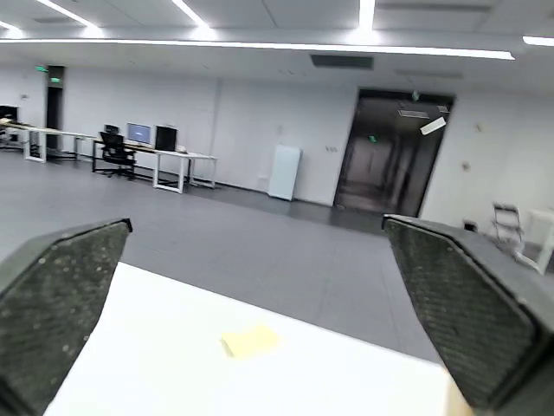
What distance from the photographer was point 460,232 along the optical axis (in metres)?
0.07

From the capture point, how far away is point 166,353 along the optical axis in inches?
14.59

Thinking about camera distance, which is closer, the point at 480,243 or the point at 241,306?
the point at 480,243

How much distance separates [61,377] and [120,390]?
0.32 metres

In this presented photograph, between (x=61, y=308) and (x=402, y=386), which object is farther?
(x=402, y=386)

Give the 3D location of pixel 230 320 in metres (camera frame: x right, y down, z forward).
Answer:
(-0.069, 0.185, 0.460)

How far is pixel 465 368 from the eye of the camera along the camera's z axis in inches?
2.37

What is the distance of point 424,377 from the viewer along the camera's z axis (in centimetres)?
39.5

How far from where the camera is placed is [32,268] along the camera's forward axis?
0.05 metres

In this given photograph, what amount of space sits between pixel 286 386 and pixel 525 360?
14.32 inches

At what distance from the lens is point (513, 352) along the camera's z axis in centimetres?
4.7

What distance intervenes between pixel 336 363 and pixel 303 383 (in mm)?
72

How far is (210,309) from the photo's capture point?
481mm

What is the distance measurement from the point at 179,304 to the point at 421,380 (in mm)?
408

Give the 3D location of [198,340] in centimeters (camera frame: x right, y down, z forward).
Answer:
(-11.0, 19.3, 40.5)

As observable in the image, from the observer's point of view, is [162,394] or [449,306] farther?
[162,394]

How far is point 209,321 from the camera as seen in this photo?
45.0 centimetres

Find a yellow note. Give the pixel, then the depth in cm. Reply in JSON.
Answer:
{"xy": [249, 341], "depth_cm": 41.8}
